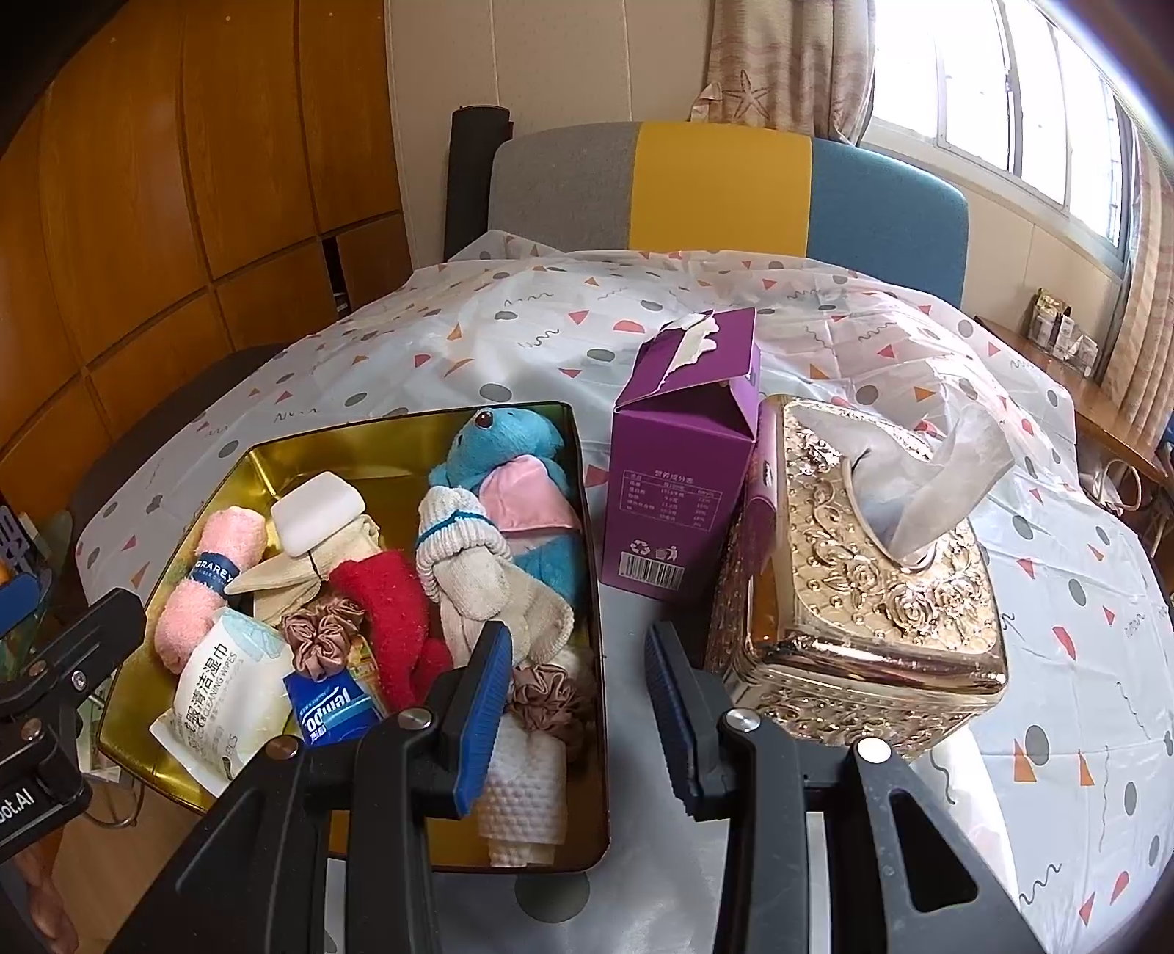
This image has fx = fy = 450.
Query: For a two-finger grasp, how wide is the purple carton, in m? Format: JSON
Result: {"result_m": 0.059}
Query: As seen in the photo, which lies farther from the camera: the rolled pink towel or the ornate gold tissue box? Format: JSON
Result: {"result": "rolled pink towel"}
Query: Seen from the camera, which is farther off, the blue plush toy or the red sock? Format: JSON
Result: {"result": "blue plush toy"}
Query: Say which is more distant from the camera: the purple carton or the gold metal tray. Format: JSON
Result: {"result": "gold metal tray"}
